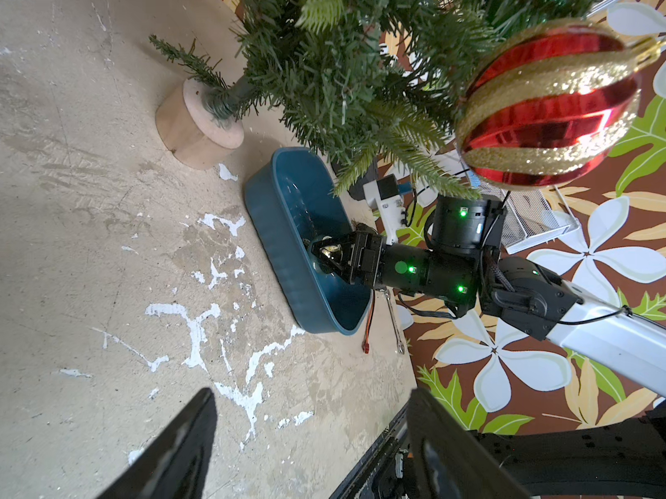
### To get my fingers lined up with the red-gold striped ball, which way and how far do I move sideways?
Right 10.2 cm

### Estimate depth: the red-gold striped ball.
12.2 cm

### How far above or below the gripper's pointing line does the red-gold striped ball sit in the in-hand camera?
Up 8.5 cm

